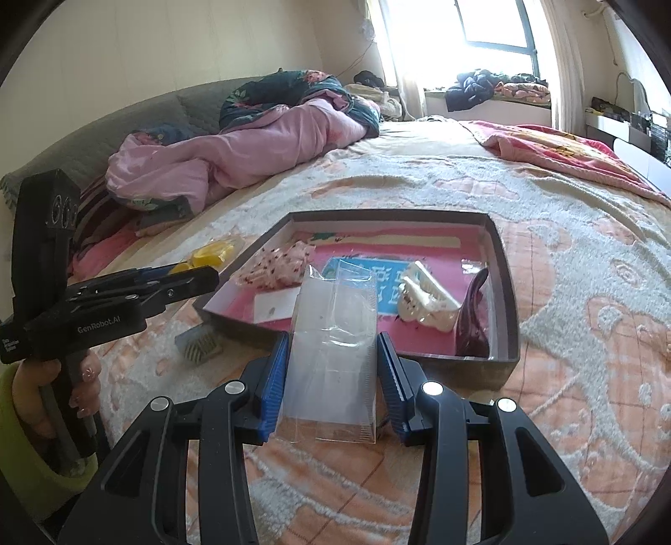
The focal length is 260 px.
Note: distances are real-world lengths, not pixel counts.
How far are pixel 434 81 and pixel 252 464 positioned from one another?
10.430 feet

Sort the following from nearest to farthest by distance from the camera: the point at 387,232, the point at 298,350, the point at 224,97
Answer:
1. the point at 298,350
2. the point at 387,232
3. the point at 224,97

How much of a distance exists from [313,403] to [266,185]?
28.58 inches

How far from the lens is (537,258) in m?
0.25

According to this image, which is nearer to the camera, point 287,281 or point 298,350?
point 298,350

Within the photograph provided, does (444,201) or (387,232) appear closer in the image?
(387,232)

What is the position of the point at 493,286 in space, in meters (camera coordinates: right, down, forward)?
(0.165, 0.011, 0.227)

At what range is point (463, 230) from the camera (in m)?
0.31

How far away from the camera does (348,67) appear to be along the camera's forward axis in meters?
2.13

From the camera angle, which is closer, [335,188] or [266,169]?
[335,188]

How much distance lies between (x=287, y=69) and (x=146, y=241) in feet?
7.31

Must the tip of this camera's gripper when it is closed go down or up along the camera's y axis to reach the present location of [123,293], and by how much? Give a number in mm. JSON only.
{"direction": "up", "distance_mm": 26}

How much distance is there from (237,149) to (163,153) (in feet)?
0.93

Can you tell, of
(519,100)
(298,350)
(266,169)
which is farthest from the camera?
(519,100)

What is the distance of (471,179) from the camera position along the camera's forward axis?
18.33 inches

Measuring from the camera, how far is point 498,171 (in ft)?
1.56

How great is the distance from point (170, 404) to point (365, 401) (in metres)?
0.07

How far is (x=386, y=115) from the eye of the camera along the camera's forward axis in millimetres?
1868

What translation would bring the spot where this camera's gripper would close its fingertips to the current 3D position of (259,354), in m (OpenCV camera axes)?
(-0.069, 0.038, 0.098)

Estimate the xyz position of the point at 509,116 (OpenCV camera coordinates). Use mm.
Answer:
(1751, -1576, 1722)

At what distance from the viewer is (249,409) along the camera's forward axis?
0.233ft

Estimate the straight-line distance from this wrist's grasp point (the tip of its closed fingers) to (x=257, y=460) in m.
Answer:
0.11

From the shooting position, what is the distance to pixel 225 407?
6.6 centimetres

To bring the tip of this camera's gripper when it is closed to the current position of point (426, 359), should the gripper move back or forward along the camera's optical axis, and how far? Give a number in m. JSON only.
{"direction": "forward", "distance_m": 0.023}

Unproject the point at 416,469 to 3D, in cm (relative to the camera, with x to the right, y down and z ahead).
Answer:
(5.2, 12.1, 12.1)

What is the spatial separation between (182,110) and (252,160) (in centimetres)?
87.8

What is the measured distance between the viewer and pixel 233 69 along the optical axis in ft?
4.60
